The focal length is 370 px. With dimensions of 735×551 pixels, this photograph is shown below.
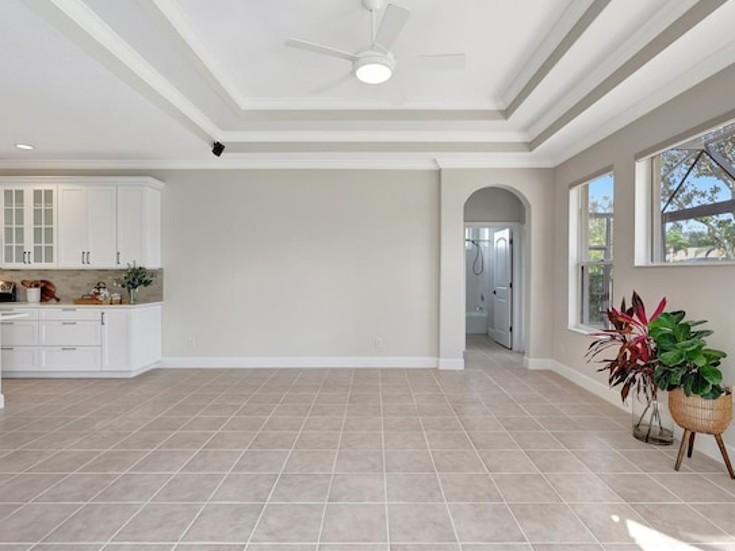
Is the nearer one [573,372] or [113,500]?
[113,500]

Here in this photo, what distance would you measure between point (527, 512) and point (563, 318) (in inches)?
125

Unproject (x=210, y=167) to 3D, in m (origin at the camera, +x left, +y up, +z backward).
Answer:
(2.11, 1.46, -5.01)

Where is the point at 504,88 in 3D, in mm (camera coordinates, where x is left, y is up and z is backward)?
(-1386, 1890, -3678)

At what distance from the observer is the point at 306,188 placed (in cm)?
500

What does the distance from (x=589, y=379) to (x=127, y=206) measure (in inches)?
232

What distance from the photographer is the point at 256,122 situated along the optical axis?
4261mm

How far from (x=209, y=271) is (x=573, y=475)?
4.59m

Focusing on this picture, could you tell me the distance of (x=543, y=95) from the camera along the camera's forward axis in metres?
3.45

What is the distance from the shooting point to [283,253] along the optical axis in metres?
5.03

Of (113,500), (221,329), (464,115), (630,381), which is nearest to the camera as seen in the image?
(113,500)

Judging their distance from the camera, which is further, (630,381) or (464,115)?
(464,115)

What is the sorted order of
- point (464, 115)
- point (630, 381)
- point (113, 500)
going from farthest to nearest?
point (464, 115), point (630, 381), point (113, 500)

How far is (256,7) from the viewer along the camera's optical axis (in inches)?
102

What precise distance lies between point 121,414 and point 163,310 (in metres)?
1.87

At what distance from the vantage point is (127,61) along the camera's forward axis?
2855mm

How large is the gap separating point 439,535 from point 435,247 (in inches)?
142

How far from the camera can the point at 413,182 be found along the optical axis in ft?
16.3

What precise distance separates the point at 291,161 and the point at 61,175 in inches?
119

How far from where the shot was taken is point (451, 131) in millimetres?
4410

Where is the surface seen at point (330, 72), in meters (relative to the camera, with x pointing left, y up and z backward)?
(0.34, 1.89, -3.43)

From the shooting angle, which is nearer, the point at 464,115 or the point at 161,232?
the point at 464,115

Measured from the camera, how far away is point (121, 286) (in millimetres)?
4899
